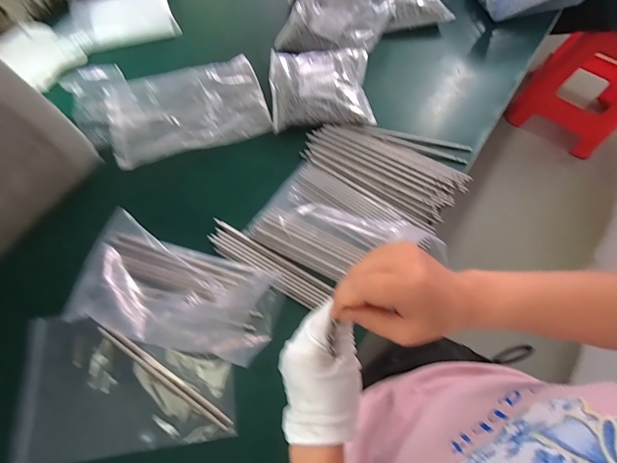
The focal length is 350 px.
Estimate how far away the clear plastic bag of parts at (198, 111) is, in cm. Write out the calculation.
Edges: (108, 130), (262, 90)
Physical size ≈ 31.6 cm
Size in the image = √((262 − 108)² + (130 − 90)²) = 159 px
Distance from the camera = focal length × physical size / size in the image = 350 × 31.6 / 159 = 69.6 cm
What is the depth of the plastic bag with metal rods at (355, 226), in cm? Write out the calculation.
Edges: (290, 175), (444, 263)
Physical size ≈ 30.1 cm
Size in the image = √((444 − 290)² + (263 − 175)²) = 177 px
Distance from the camera = focal length × physical size / size in the image = 350 × 30.1 / 177 = 59.5 cm
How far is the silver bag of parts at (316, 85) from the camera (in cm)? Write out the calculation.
Edges: (272, 121), (376, 121)
Physical size ≈ 20.8 cm
Size in the image = 376 − 272 = 104 px
Distance from the camera = focal length × physical size / size in the image = 350 × 20.8 / 104 = 70.0 cm
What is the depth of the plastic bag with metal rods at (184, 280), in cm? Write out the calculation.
Edges: (86, 259), (269, 341)
Physical size ≈ 31.4 cm
Size in the image = √((269 − 86)² + (341 − 259)²) = 201 px
Distance from the camera = focal length × physical size / size in the image = 350 × 31.4 / 201 = 54.7 cm
